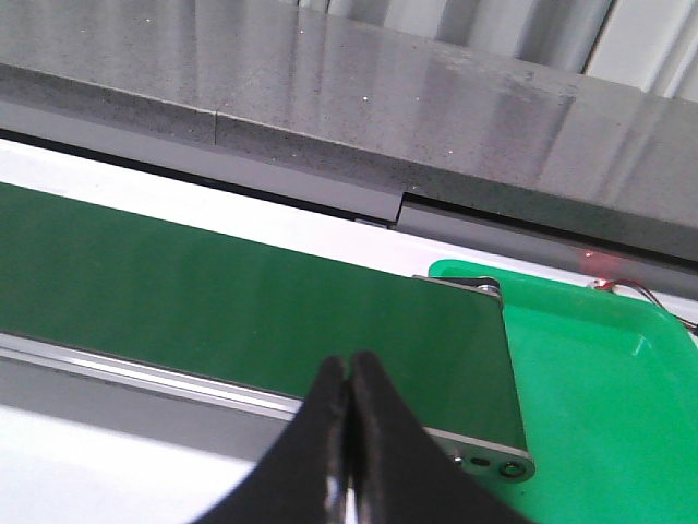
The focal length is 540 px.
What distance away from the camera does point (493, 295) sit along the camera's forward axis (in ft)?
1.486

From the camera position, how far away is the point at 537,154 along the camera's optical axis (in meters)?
0.672

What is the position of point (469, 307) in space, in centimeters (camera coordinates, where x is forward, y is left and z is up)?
(43.3, -10.0, -4.7)

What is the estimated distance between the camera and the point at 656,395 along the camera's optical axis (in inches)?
19.42

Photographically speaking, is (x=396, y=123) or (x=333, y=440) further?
(x=396, y=123)

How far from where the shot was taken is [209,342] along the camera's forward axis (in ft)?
1.154

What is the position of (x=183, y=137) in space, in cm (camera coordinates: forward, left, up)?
(60.7, 18.2, 12.6)

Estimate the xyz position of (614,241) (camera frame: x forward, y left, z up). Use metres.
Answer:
(0.618, -0.308, 0.009)

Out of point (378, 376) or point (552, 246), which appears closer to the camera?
point (378, 376)

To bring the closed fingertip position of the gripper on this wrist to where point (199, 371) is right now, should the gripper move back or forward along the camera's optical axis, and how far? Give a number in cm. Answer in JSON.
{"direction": "forward", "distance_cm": 21.5}

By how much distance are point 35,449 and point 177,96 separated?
1.288ft

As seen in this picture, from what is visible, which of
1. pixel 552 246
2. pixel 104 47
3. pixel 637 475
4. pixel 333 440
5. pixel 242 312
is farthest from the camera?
pixel 104 47

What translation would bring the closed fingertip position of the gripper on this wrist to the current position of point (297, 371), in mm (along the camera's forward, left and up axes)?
(230, 34, -47)

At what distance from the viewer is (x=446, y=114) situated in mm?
735

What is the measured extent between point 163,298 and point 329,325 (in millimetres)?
118

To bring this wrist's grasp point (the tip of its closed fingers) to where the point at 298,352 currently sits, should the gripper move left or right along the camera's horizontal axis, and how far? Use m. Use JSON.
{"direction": "left", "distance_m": 0.035}

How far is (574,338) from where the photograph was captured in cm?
53.8

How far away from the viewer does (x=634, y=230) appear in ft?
1.943

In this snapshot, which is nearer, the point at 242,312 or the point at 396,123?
the point at 242,312

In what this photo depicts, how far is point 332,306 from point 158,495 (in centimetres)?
16.7

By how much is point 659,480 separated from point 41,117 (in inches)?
27.67

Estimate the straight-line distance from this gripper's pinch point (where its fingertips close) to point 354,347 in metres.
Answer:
0.260

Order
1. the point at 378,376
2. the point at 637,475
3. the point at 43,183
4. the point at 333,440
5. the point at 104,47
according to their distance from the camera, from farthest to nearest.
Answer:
1. the point at 104,47
2. the point at 43,183
3. the point at 637,475
4. the point at 378,376
5. the point at 333,440

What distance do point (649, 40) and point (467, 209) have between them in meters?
0.692

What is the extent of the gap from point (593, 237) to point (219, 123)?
1.442 ft

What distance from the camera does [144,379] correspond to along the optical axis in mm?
329

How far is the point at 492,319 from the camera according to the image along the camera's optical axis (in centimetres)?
42.7
